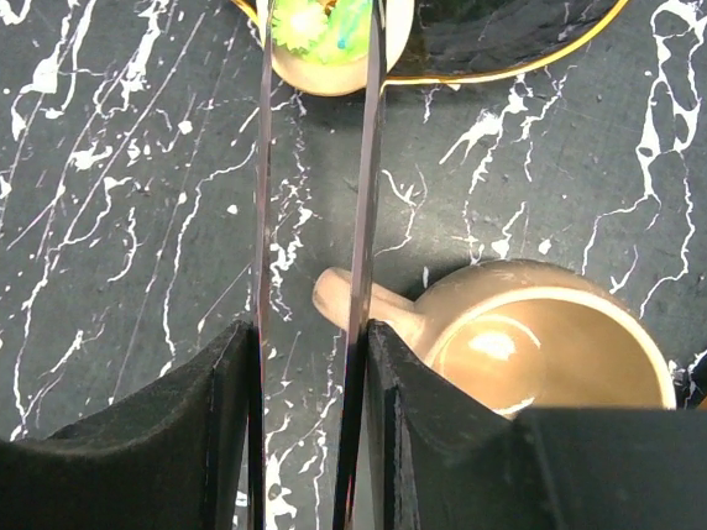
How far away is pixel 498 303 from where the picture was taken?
17.8 centimetres

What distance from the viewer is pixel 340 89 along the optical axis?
21.0 cm

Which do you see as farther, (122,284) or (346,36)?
(122,284)

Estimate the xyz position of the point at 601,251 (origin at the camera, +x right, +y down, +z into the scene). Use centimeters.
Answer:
(12.0, -0.7, 26.2)

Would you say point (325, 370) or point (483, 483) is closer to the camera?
point (483, 483)

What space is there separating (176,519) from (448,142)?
0.23 m

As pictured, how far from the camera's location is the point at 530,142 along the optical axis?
26.3 centimetres

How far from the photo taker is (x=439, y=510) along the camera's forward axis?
0.06 meters

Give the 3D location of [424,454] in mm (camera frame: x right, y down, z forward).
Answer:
(8, 22, 61)

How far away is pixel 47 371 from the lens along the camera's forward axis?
0.901ft

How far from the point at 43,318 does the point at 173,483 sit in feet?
0.81

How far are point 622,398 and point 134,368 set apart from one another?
0.737 feet

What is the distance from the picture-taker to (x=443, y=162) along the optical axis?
265 millimetres

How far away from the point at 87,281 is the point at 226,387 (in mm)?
202

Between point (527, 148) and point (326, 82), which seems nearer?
point (326, 82)

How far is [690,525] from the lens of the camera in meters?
0.03

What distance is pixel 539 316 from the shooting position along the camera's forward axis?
0.798ft

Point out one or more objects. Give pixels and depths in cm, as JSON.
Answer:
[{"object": "green donut", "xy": [336, 17], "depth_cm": 19.1}]
